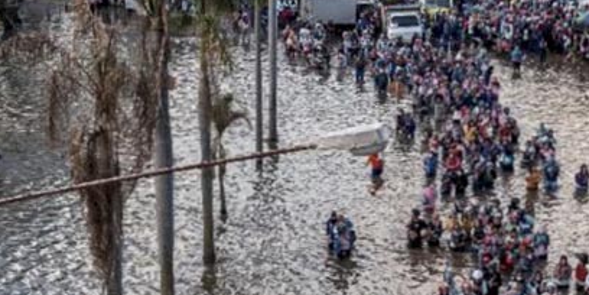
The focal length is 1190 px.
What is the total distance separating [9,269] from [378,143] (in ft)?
49.0

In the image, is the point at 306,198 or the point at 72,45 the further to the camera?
the point at 306,198

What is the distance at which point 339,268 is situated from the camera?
23768mm

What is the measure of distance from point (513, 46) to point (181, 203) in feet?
77.3

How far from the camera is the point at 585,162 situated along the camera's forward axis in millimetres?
31371

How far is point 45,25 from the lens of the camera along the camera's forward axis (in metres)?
55.4

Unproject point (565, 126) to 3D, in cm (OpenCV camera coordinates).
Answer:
(807, -62, 3565)

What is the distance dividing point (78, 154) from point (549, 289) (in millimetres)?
9857

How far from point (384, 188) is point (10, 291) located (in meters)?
10.4

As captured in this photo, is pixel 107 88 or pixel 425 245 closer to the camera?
pixel 107 88

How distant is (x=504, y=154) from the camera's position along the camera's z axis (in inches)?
1219

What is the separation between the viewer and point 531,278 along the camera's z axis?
73.4 ft

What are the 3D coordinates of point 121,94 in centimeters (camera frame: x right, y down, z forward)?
(-232, -71, 1593)

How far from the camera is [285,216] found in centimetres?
2698

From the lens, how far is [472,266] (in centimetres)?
2421

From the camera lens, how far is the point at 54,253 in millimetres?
24392

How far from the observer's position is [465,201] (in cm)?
2840

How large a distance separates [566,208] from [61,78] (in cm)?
1543

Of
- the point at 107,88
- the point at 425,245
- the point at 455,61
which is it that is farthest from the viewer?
the point at 455,61

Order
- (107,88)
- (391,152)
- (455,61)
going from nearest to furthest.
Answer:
(107,88), (391,152), (455,61)

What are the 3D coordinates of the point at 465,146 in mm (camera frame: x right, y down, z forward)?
(4492, -18, 31348)

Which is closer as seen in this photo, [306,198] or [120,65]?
[120,65]

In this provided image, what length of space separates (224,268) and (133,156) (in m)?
7.24
